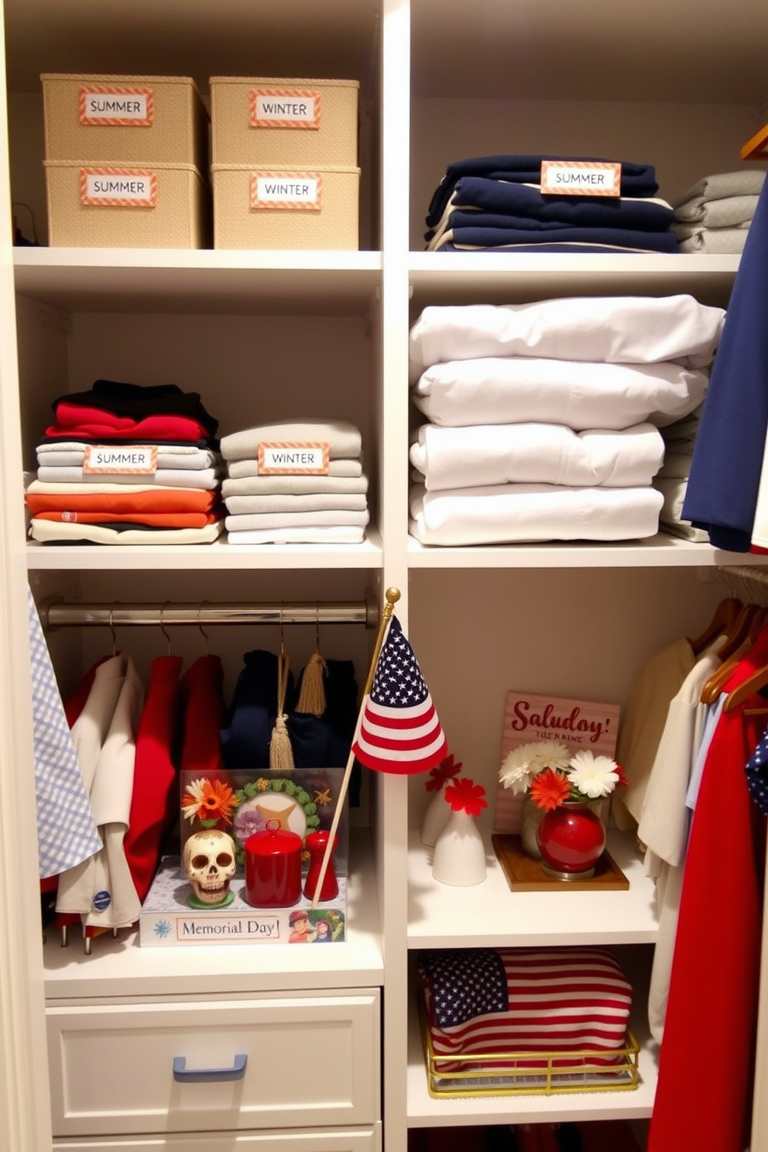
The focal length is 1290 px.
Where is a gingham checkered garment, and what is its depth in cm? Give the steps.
Location: (56, 767)
Endpoints: (30, 590), (69, 866)
Span in the image = sqrt((69 - 30)^2 + (866 - 590)^2) = 279 px
Physical span ≈ 44.5 cm
Depth = focal length * physical span / span in the image = 1290 * 44.5 / 279 = 205.8 cm
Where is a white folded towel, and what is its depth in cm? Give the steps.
Location: (571, 332)
Endpoints: (410, 334), (721, 327)
Span in the image = sqrt((721 - 410)^2 + (334 - 327)^2) = 311 px
Physical span ≈ 49.8 cm
Depth = focal length * physical span / span in the image = 1290 * 49.8 / 311 = 206.6 cm
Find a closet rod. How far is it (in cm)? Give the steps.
Location: (206, 613)
Endpoints: (40, 615), (377, 613)
Span in the image = sqrt((377 - 40)^2 + (615 - 613)^2) = 337 px
Physical span ≈ 59.3 cm
Depth = focal length * physical span / span in the image = 1290 * 59.3 / 337 = 227.0 cm
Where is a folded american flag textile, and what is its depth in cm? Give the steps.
Location: (522, 1006)
Endpoints: (426, 1003), (629, 1006)
Span in the image = sqrt((629 - 426)^2 + (1006 - 1003)^2) = 203 px
Physical span ≈ 35.4 cm
Depth = focal length * physical span / span in the image = 1290 * 35.4 / 203 = 225.0 cm
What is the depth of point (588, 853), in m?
2.288
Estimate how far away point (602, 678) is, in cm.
259.2
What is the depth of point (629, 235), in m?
2.102
